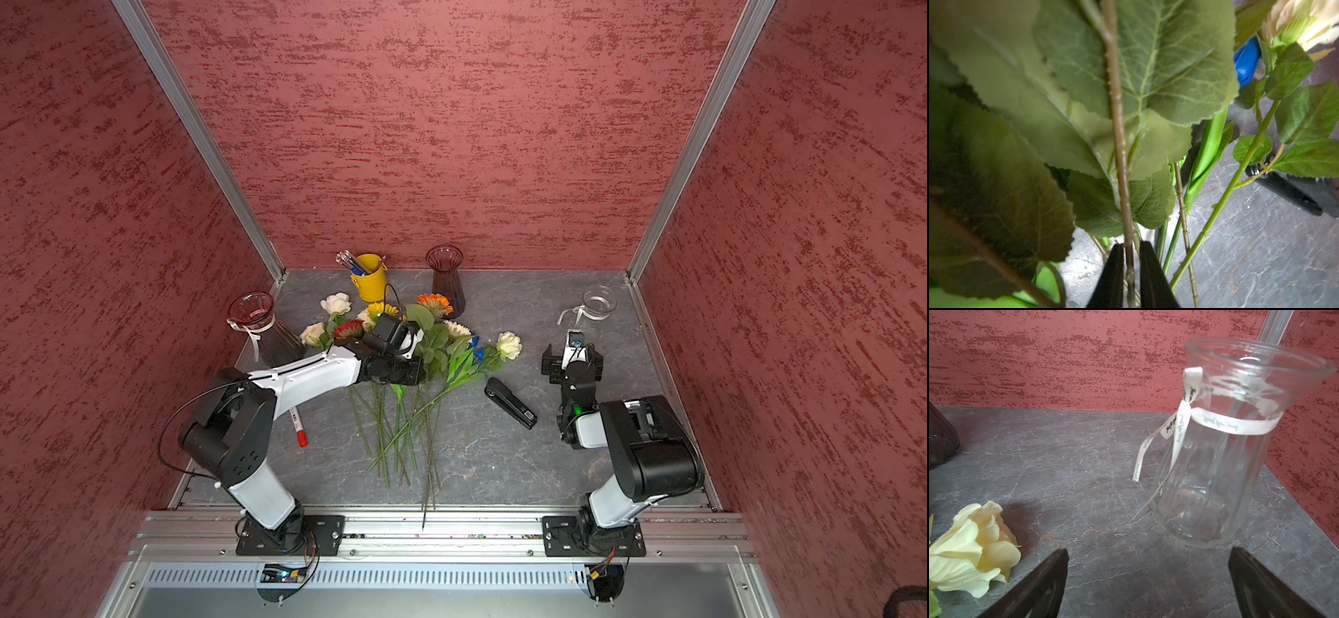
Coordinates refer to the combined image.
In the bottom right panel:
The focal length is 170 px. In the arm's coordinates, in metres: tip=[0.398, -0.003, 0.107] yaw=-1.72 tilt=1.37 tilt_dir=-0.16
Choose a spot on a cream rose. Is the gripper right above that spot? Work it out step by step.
Cream rose: pixel (970, 547)
Where the gripper would land: (1141, 611)
Error right in the image: about -0.131 m
Error up in the image: about 0.020 m
Image right, in the arm's axes = (cos(yaw), sin(yaw)) = (cos(-1.72), sin(-1.72)) = (-0.149, -0.989)
Image up, in the arm's axes = (-sin(yaw), cos(yaw)) = (0.989, -0.149)
Move = error right * image right + error up * image up = -0.131 * (-0.149, -0.989) + 0.020 * (0.989, -0.149) = (0.039, 0.127) m
Goal = tip + move = (0.398, -0.003) + (0.039, 0.127) = (0.437, 0.124) m
Distance to move = sqrt(0.039^2 + 0.127^2) = 0.133 m
Lined up (within 0.02 m)? 0.133 >= 0.02, so no
